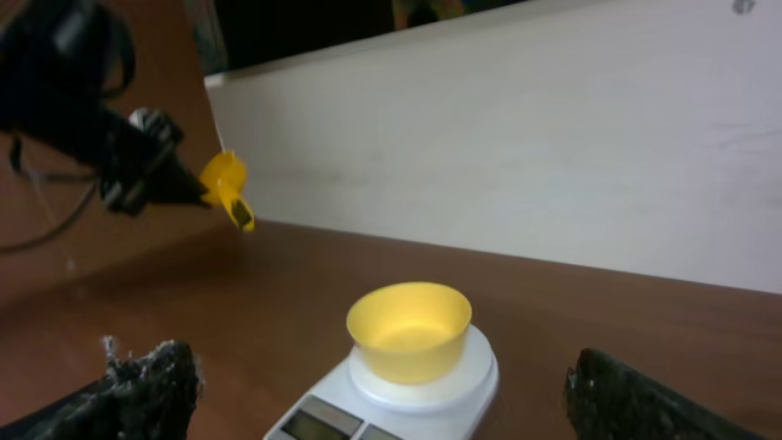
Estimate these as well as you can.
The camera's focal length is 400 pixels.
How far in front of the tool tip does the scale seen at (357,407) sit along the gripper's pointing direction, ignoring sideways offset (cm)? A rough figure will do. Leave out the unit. 18
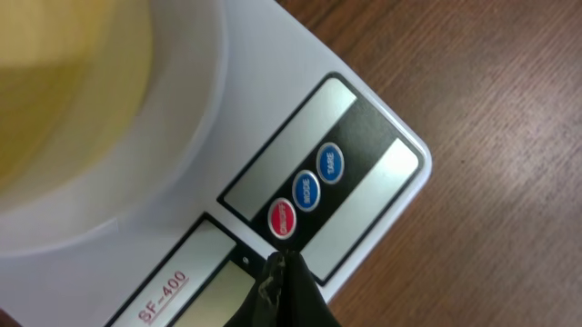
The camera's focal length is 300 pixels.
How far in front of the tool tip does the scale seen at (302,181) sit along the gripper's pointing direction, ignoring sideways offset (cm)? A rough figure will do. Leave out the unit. 3
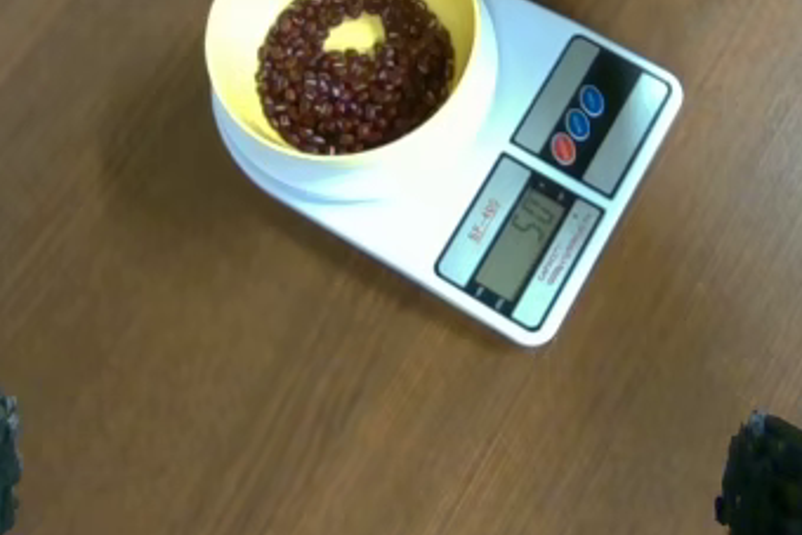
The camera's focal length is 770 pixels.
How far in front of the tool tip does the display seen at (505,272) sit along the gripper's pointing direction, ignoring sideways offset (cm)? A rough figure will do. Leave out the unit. 23
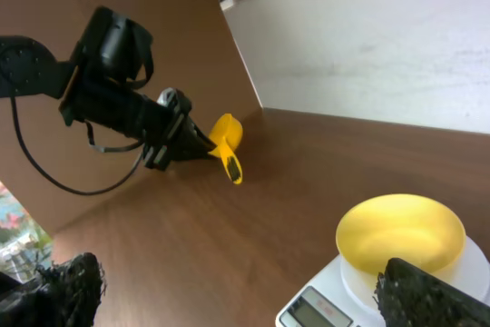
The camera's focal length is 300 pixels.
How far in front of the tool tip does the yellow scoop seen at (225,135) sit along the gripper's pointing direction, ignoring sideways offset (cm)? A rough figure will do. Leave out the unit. 32
